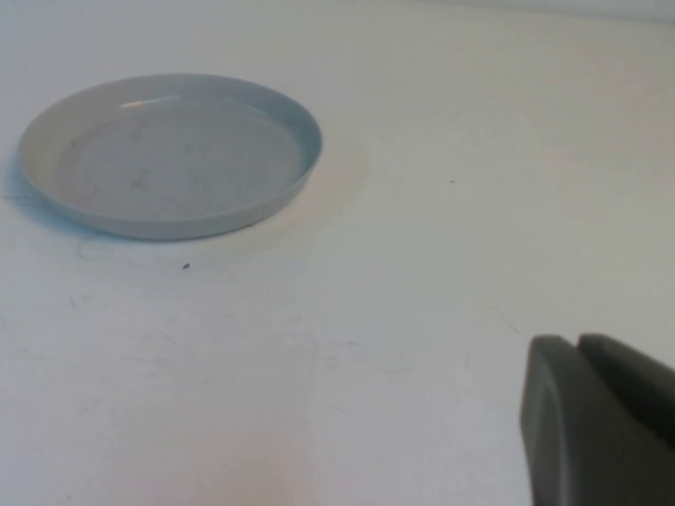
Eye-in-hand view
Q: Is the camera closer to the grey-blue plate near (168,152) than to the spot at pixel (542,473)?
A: No.
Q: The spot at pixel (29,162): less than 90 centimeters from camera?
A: Yes.
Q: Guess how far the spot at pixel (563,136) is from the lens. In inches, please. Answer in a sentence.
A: The distance between the lens and the spot at pixel (563,136) is 20.6 inches.
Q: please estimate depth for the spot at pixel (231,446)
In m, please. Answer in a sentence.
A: In this image, the depth of the spot at pixel (231,446) is roughly 0.269 meters.
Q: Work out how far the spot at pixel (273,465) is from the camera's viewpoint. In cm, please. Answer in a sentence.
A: The spot at pixel (273,465) has a depth from the camera of 26.4 centimeters.
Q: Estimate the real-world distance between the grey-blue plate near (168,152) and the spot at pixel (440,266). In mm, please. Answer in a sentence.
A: As the crow flies, the grey-blue plate near (168,152) to the spot at pixel (440,266) is 204 millimeters.
